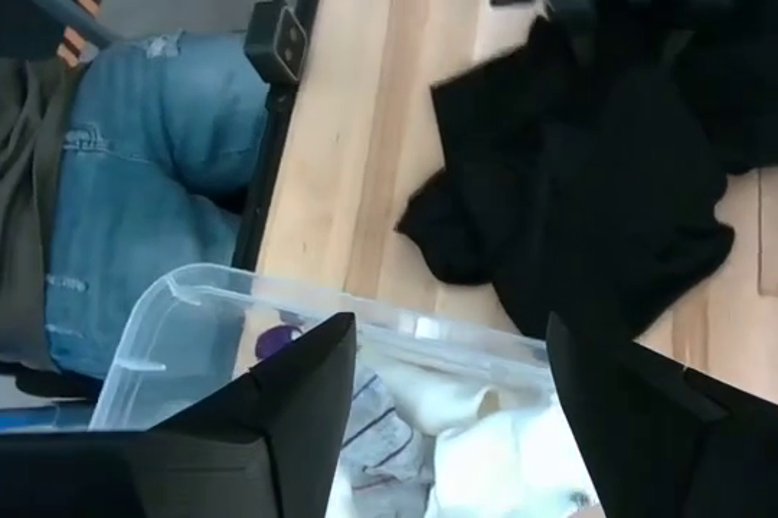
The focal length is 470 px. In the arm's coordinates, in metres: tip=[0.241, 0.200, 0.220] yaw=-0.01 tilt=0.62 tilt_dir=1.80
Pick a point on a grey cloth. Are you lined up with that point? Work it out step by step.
Grey cloth: at (386, 453)
Going straight down, the gripper lands at: (486, 362)
Error right in the picture ~ -0.056 m
Error up in the picture ~ -0.053 m
Picture right, in the arm's axes = (cos(yaw), sin(yaw)) = (cos(-0.01), sin(-0.01)) = (1.000, -0.010)
Picture up, in the arm's axes = (-sin(yaw), cos(yaw)) = (0.010, 1.000)
Move = error right * picture right + error up * picture up = -0.056 * (1.000, -0.010) + (-0.053) * (0.010, 1.000) = (-0.057, -0.052) m
Target = tip + move = (0.241, 0.200) + (-0.057, -0.052) = (0.184, 0.148) m
Distance to move = sqrt((-0.057)**2 + (-0.052)**2) = 0.077 m
Lined up (within 0.02 m)? 0.077 >= 0.02, so no
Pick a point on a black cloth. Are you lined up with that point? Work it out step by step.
Black cloth: at (595, 146)
Going straight down, the gripper lands at: (486, 362)
Error right in the picture ~ 0.074 m
Error up in the picture ~ 0.132 m
Picture right, in the arm's axes = (cos(yaw), sin(yaw)) = (cos(-0.01), sin(-0.01)) = (1.000, -0.010)
Picture up, in the arm's axes = (-sin(yaw), cos(yaw)) = (0.010, 1.000)
Move = error right * picture right + error up * picture up = 0.074 * (1.000, -0.010) + 0.132 * (0.010, 1.000) = (0.075, 0.131) m
Target = tip + move = (0.241, 0.200) + (0.075, 0.131) = (0.316, 0.331) m
Distance to move = sqrt(0.075**2 + 0.131**2) = 0.151 m
Lined up (within 0.02 m)? 0.151 >= 0.02, so no
